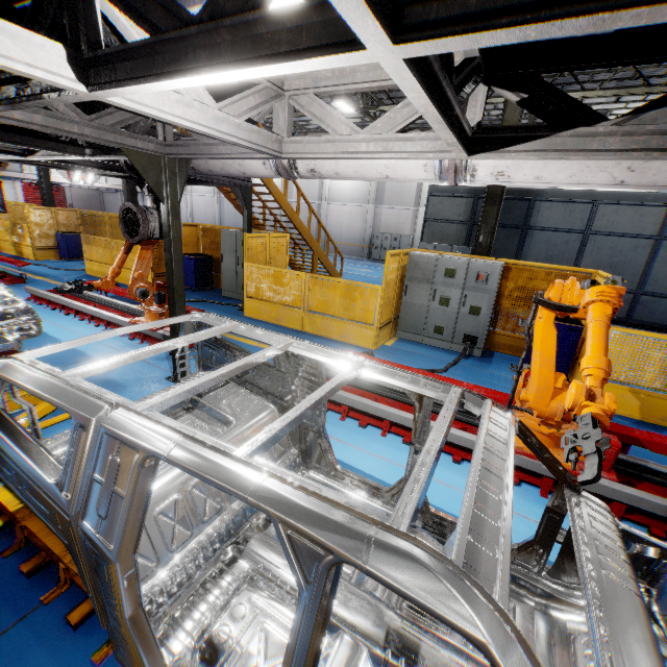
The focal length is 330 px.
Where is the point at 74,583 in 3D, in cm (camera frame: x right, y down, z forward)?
(-197, 190, 254)

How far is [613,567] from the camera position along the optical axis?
5.33 ft

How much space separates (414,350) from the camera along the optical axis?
26.1ft

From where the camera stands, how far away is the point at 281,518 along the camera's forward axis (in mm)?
1138

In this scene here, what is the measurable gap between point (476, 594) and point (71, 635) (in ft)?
9.25

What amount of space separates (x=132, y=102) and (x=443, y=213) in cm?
1388

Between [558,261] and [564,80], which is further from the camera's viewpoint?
[564,80]

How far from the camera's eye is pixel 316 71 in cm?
336

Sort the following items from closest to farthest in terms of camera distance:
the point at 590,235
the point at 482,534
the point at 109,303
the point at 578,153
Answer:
the point at 482,534 → the point at 578,153 → the point at 109,303 → the point at 590,235

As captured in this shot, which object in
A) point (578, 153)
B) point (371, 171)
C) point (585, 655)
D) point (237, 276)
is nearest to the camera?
point (585, 655)

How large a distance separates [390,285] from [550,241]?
29.1 ft

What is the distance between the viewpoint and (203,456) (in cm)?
133

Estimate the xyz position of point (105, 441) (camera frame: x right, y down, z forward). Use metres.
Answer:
(-1.02, 0.49, 1.50)

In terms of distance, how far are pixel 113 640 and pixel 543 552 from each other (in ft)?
8.74

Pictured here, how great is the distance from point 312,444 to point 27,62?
3220 mm

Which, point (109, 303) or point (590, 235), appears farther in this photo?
point (590, 235)

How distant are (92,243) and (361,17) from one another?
14526 mm

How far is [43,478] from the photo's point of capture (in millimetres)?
1666

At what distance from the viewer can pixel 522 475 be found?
399cm

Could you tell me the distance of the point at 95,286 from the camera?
6.17 meters

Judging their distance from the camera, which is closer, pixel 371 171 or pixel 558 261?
pixel 371 171

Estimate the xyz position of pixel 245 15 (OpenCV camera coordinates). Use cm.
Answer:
(-39, -140, 147)

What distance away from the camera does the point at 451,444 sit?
14.2 ft
